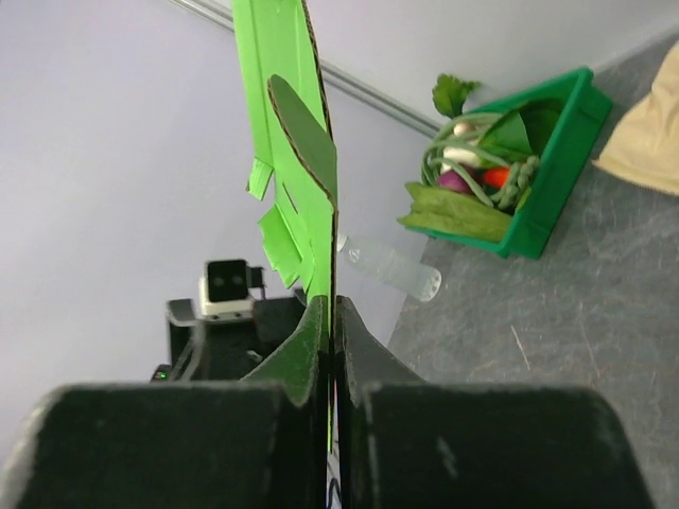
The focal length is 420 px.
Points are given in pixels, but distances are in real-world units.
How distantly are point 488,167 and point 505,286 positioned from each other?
19.5 centimetres

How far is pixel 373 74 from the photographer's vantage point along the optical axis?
2.761ft

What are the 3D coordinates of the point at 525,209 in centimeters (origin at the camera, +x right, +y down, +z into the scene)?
(22.3, -5.4, 49.0)

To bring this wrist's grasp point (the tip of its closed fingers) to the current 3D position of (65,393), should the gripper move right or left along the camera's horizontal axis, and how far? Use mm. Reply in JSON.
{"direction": "left", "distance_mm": 21}

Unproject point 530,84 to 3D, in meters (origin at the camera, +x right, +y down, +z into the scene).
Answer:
(0.317, -0.280, 0.674)

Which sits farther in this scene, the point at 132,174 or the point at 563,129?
the point at 132,174

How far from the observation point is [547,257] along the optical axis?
509 mm

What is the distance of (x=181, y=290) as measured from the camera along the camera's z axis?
821 millimetres

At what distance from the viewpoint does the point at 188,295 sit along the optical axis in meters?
0.823

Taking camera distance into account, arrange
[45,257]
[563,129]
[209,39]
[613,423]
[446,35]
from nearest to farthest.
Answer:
[613,423] < [563,129] < [446,35] < [45,257] < [209,39]

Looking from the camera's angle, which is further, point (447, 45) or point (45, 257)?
point (45, 257)

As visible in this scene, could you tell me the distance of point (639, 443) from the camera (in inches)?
12.82

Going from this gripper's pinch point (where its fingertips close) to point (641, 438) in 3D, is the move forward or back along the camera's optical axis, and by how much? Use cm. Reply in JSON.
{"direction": "forward", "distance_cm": 17.6}

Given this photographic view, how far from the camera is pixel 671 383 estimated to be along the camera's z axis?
322mm

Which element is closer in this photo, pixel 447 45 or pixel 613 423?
pixel 613 423

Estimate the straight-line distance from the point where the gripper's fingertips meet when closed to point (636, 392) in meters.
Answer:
0.332

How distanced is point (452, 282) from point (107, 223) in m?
0.651

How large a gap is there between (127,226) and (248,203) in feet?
0.775

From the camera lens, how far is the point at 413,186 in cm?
71.3

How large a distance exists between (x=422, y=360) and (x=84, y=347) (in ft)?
2.060

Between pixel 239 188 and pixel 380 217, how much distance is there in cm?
30.7

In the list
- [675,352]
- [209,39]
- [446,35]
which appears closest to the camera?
[675,352]

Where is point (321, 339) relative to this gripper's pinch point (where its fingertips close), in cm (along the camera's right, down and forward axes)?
(-0.2, 0.3, -4.7)

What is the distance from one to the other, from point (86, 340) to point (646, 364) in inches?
33.79

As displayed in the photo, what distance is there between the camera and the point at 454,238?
624 mm

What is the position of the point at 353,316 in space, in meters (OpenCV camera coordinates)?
(0.005, 0.018, 0.122)

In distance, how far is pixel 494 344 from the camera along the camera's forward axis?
0.535m
